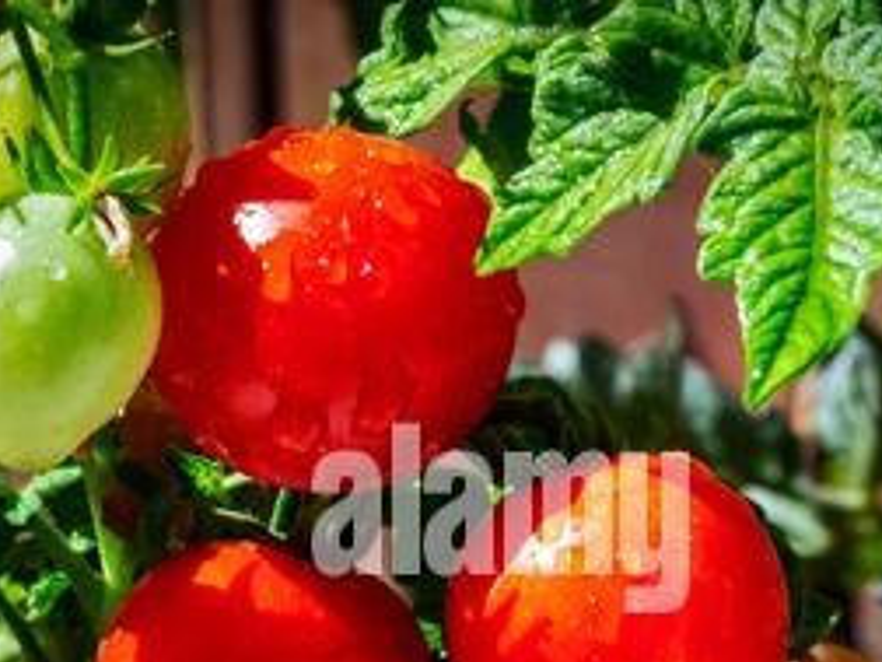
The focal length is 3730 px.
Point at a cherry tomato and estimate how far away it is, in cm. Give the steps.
Location: (330, 302)
Edge pixels: (169, 323), (516, 285)
Span in the image = √((516 − 169)² + (323 − 285)²) = 349 px
True span ≈ 3.7 cm
Depth = focal length × true span / span in the image = 3730 × 3.7 / 349 = 39.5 cm
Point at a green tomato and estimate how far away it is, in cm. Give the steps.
Location: (40, 331)
Edge pixels: (8, 464), (68, 201)
Span in the image = √((68 − 8)² + (464 − 201)²) = 270 px
True span ≈ 2.7 cm
Depth = focal length × true span / span in the image = 3730 × 2.7 / 270 = 37.3 cm
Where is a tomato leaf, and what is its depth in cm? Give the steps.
Location: (799, 229)
Edge pixels: (761, 404), (817, 110)
Span in the image = √((817 − 761)² + (404 − 110)²) = 299 px
True span ≈ 3.0 cm
Depth = focal length × true span / span in the image = 3730 × 3.0 / 299 = 37.4 cm
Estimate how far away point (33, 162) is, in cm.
38.5
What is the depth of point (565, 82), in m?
0.388
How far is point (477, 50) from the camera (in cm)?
40.2
